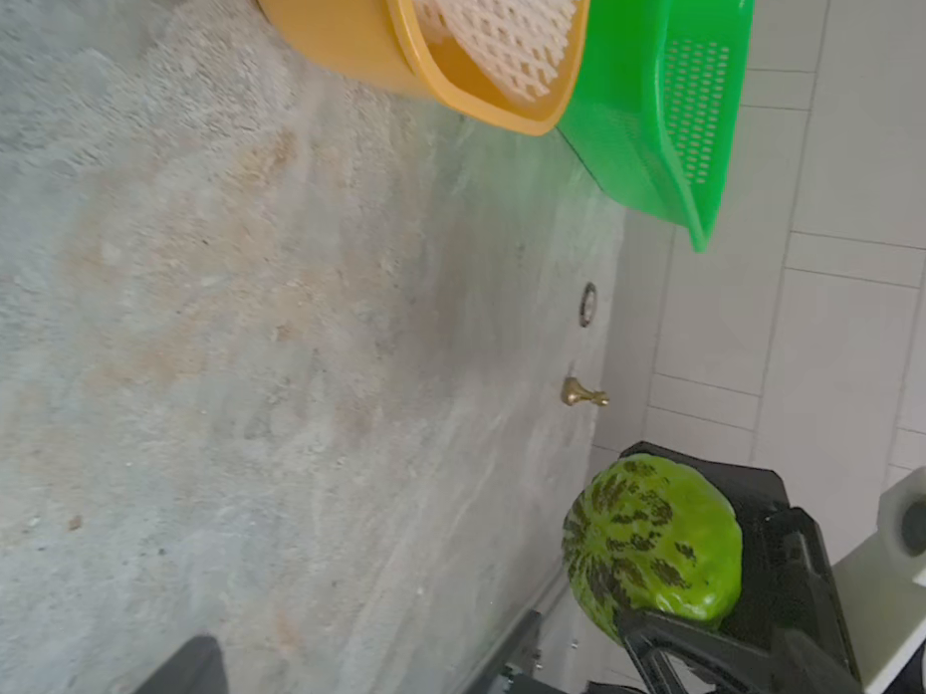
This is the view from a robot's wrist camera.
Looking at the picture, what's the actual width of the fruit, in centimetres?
7.2
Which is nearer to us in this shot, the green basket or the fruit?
fruit
